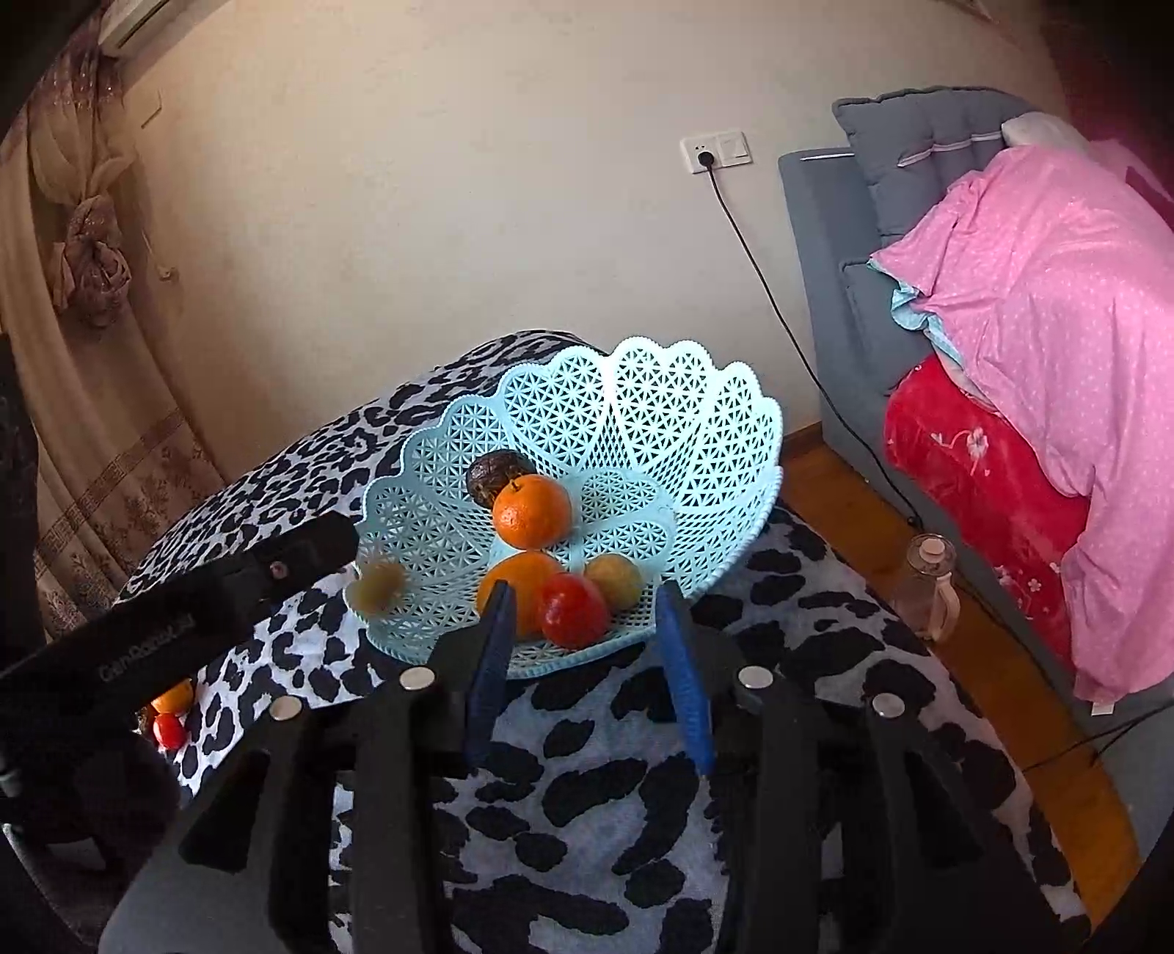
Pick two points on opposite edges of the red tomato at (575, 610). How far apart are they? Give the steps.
Real size ~ 2.6 cm
Edges: (539, 610), (609, 610)
Apparent size = 609 - 539 = 70 px
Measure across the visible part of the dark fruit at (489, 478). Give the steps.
Real size ~ 3.6 cm
Edges: (470, 495), (519, 453)
Apparent size = sqrt((519 - 470)**2 + (495 - 453)**2) = 65 px
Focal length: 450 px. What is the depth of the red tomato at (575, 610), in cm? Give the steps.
Distance from the camera = focal length * real size / apparent size = 450 * 2.6 / 70 = 16.7 cm
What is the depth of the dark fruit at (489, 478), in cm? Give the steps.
Distance from the camera = focal length * real size / apparent size = 450 * 3.6 / 65 = 24.9 cm
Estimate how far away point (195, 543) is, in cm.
41.8
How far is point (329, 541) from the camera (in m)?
0.131
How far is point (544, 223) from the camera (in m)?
0.892
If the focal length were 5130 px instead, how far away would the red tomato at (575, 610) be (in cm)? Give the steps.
Distance from the camera = focal length * real size / apparent size = 5130 * 2.6 / 70 = 190.5 cm
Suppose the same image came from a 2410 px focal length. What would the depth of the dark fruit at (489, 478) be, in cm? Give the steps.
Distance from the camera = focal length * real size / apparent size = 2410 * 3.6 / 65 = 133.5 cm
